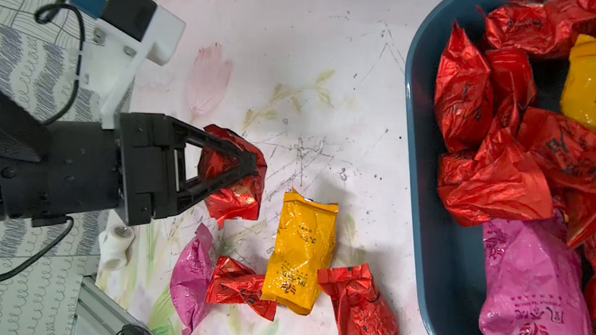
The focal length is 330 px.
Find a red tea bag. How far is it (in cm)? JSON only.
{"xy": [367, 324], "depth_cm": 28.5}
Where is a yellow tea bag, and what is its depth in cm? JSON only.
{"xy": [304, 246], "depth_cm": 32.4}
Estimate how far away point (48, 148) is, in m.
0.20
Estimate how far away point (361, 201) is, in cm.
33.6
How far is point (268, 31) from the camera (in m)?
0.45
